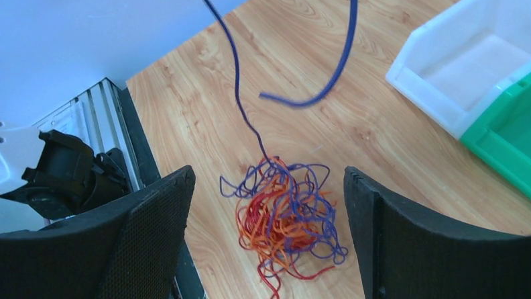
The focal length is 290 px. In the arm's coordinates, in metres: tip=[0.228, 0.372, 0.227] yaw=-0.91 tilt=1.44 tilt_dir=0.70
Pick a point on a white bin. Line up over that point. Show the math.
White bin: pixel (487, 40)
Spot straight below the gripper: (325, 253)
Gap right in the picture ~ 0.249 m
Gap up in the picture ~ 0.264 m
Picture right, in the arm's axes = (cos(yaw), sin(yaw)) = (cos(-0.91), sin(-0.91)) = (0.614, -0.790)
Picture up, in the arm's axes = (-sin(yaw), cos(yaw)) = (0.790, 0.614)
Move = gap right * picture right + gap up * picture up = 0.249 * (0.614, -0.790) + 0.264 * (0.790, 0.614) = (0.361, -0.035) m
New position = tip + move = (0.228, 0.372) + (0.361, -0.035) = (0.589, 0.337) m
Length of the move = sqrt(0.361**2 + (-0.035)**2) = 0.363 m
Lined up to begin with (within 0.02 m)? 0.363 >= 0.02, so no
